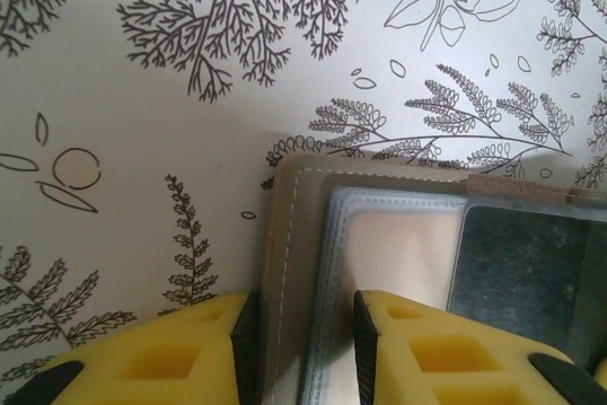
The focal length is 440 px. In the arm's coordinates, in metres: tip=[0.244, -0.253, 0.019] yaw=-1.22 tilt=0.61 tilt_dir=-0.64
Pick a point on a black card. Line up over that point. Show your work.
Black card: at (552, 279)
Spot straight below the gripper: (304, 310)
Offset right in the image ~ 0.088 m
Offset up in the image ~ -0.013 m, ignoring height (the point only appears above the landing spot because of the viewpoint)
Image right, in the arm's axes = (cos(yaw), sin(yaw)) = (cos(-1.22), sin(-1.22)) = (0.344, -0.939)
Image up, in the arm's axes = (-sin(yaw), cos(yaw)) = (0.939, 0.344)
Move = offset right * image right + offset up * image up = 0.088 * (0.344, -0.939) + (-0.013) * (0.939, 0.344) = (0.018, -0.087) m
New position = tip + move = (0.244, -0.253) + (0.018, -0.087) = (0.262, -0.340) m
Length of the move = sqrt(0.018**2 + (-0.087)**2) = 0.089 m
Lined up to begin with (within 0.02 m)? 0.089 >= 0.02, so no
